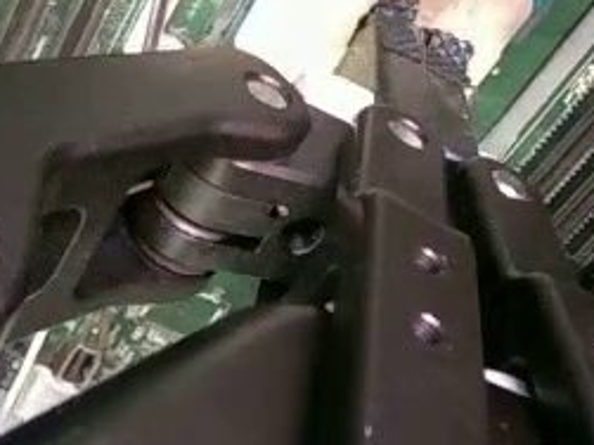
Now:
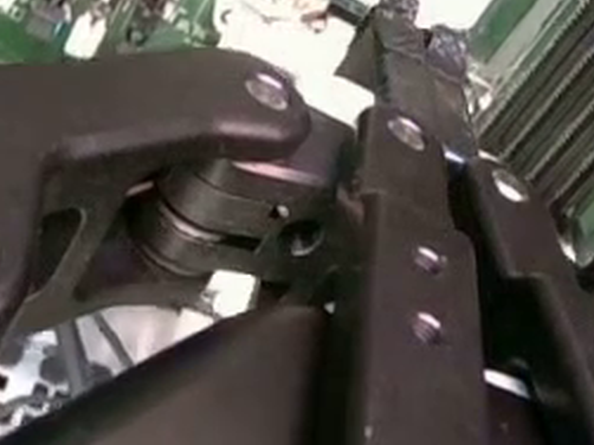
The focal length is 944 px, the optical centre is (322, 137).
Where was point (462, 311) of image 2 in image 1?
on the gripper
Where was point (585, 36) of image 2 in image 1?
[574, 147]
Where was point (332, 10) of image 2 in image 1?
hidden
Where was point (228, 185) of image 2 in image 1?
moved
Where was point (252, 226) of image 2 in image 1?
moved
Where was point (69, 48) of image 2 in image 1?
out of view
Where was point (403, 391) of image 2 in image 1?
on the gripper
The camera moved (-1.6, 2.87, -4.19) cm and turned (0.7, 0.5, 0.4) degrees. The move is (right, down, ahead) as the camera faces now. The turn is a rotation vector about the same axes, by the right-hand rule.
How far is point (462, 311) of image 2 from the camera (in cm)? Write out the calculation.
Match in image 1: it moves with the camera, so can't triangulate
Estimated depth ≈ 8.7 cm
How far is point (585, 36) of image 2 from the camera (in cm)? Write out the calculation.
Match in image 1: (574, 147)
Lens distortion: small
With the camera's turn undone = (574, 147) rotated by (-0.7, -0.5, -0.4) degrees = (565, 157)
Parallax in y = 157 - 36 = 121 px
Pixels from centre = 157 - 137 = 20 px
Depth = (focal length · move down - pixels from centre · move ahead) / parallax = (944 · 2.87 - 20 · (-4.19)) / 121 = (2709.28 - (-83.8)) / 121 = 2793.08 / 121 = 23.1 cm
